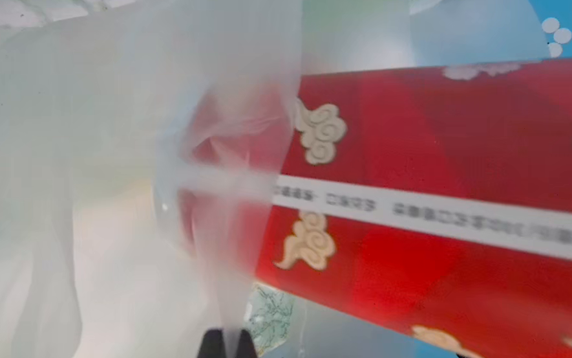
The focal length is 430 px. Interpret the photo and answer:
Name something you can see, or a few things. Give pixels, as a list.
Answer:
- thin clear plastic bag (47, 179)
- red paper cup (516, 159)

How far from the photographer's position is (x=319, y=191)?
106mm

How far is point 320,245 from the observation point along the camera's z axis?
10.8cm

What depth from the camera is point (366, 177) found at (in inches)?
4.04

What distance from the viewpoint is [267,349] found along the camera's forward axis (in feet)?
1.721

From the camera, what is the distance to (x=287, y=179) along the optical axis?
11.4 centimetres
